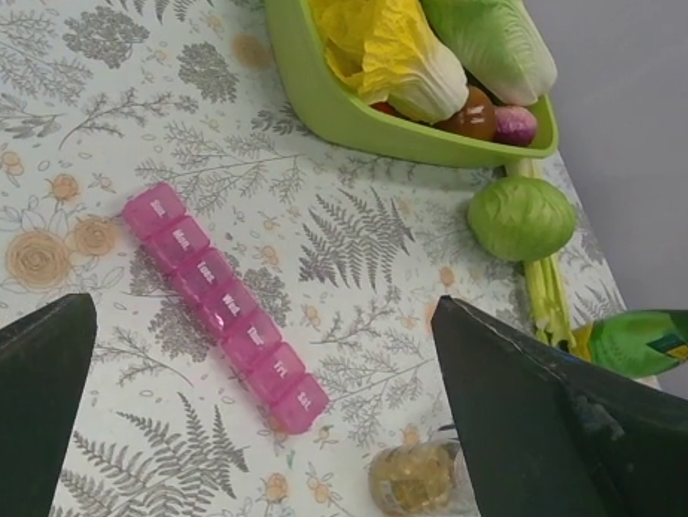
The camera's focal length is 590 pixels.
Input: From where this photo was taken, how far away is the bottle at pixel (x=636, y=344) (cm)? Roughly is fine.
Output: 58 centimeters
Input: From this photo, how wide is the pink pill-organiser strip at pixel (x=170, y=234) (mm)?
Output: 41 millimeters
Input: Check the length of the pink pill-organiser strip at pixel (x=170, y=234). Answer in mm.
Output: 198 millimeters
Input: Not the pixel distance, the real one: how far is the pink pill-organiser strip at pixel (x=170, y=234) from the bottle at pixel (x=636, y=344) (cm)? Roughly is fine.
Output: 48 centimeters
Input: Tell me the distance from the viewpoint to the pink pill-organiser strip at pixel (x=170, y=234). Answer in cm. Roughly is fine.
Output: 40 centimeters
